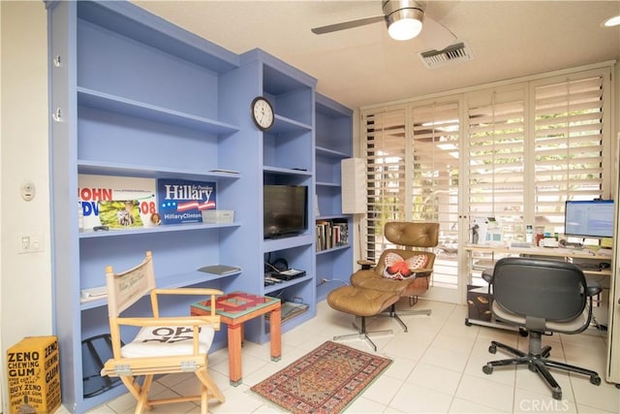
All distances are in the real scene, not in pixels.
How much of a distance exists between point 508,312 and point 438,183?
1941 millimetres

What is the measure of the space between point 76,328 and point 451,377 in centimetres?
239

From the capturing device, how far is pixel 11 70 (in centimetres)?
186

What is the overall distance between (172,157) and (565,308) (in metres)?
2.92

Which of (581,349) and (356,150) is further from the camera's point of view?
(356,150)

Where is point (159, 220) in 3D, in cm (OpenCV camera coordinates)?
(-114, 10, 244)

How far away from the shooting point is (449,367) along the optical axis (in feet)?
7.79

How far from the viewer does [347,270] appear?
4.52 metres

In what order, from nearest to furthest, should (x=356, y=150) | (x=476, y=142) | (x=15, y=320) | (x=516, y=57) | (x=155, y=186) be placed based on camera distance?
(x=15, y=320) → (x=155, y=186) → (x=516, y=57) → (x=476, y=142) → (x=356, y=150)

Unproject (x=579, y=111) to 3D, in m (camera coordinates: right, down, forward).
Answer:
(2.63, -0.94, 3.15)

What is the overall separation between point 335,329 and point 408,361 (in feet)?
2.68

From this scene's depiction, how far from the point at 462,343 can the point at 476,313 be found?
506 mm

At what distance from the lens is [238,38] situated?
2529 millimetres

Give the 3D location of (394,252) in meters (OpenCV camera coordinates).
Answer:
(0.97, 0.52, 3.70)

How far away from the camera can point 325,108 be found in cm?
410

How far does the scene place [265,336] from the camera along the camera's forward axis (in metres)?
2.87

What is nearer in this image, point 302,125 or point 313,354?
point 313,354

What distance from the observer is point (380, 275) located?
3.48 metres

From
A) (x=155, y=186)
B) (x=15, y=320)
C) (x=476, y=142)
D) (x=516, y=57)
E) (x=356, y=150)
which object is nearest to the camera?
(x=15, y=320)

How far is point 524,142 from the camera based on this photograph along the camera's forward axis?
338 cm

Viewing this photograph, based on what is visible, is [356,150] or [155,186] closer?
[155,186]

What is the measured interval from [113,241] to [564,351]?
11.6ft

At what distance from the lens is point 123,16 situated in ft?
6.72
